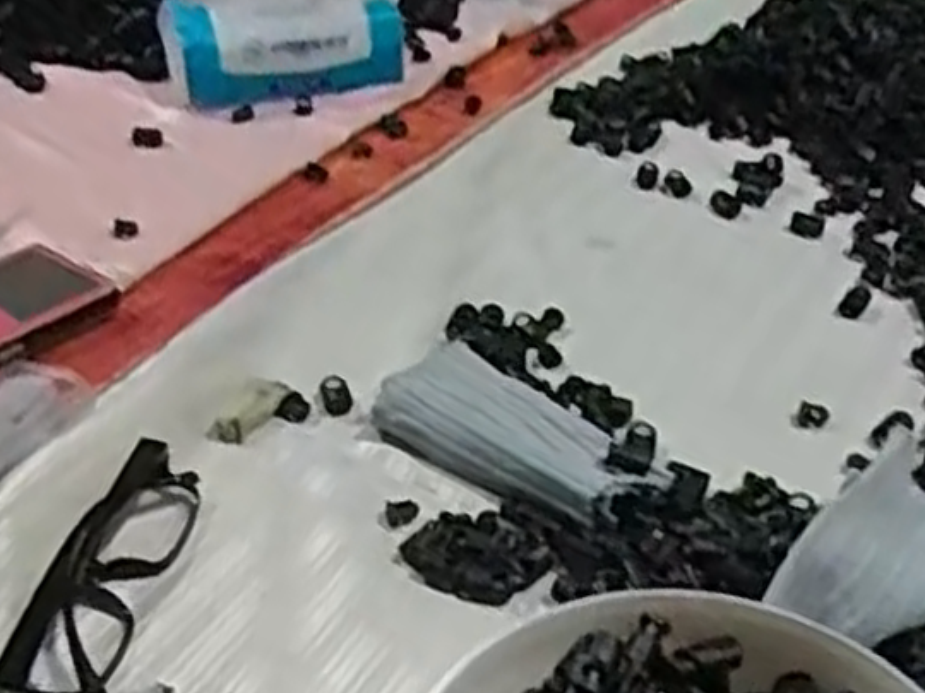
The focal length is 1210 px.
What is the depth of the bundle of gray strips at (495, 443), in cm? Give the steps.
Edge pixels: (385, 379), (599, 510)
Physical span: about 10.9 cm
Span in the image = sqrt((599 - 385)^2 + (510 - 379)^2) = 251 px
Distance from the camera = focal length * physical span / span in the image = 1210 * 10.9 / 251 = 52.5 cm
